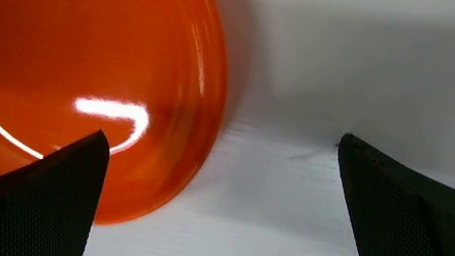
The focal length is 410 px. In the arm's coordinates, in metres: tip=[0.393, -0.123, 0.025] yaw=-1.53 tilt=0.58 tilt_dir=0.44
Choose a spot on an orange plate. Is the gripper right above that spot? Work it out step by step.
Orange plate: at (58, 14)
Spot straight below the gripper: (233, 125)
Error right in the image ≈ -0.072 m
Error up in the image ≈ 0.042 m
Image right, in the arm's axes = (cos(yaw), sin(yaw)) = (cos(-1.53), sin(-1.53)) = (0.041, -0.999)
Image up, in the arm's axes = (-sin(yaw), cos(yaw)) = (0.999, 0.041)
Move = error right × image right + error up × image up = -0.072 × (0.041, -0.999) + 0.042 × (0.999, 0.041) = (0.039, 0.074) m
Goal = tip + move = (0.393, -0.123) + (0.039, 0.074) = (0.432, -0.049) m
Length of the move = √(0.039² + 0.074²) = 0.084 m
Lined up (within 0.02 m)? 0.084 ≥ 0.02, so no
